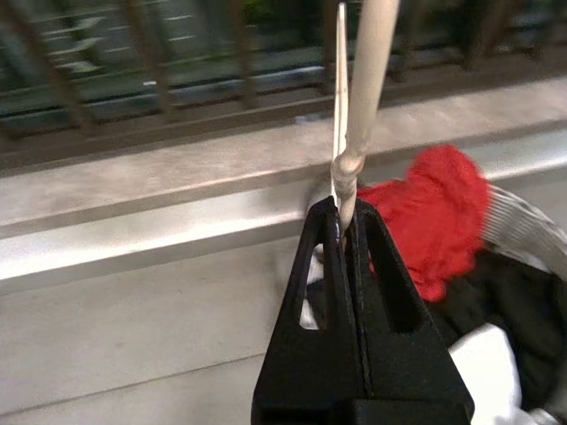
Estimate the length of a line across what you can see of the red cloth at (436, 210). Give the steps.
Actual size: about 15.6 cm
Edges: (410, 169), (472, 268)
Size in pixels = sqrt((472 - 410)^2 + (268 - 169)^2) = 117 px
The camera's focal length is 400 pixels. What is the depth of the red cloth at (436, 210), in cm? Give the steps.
Depth = focal length * actual size / size in pixels = 400 * 15.6 / 117 = 53.3 cm
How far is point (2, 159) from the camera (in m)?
0.631
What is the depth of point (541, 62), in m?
0.713
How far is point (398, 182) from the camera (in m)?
0.568
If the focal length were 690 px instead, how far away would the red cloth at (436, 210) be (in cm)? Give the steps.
Depth = focal length * actual size / size in pixels = 690 * 15.6 / 117 = 92.0 cm
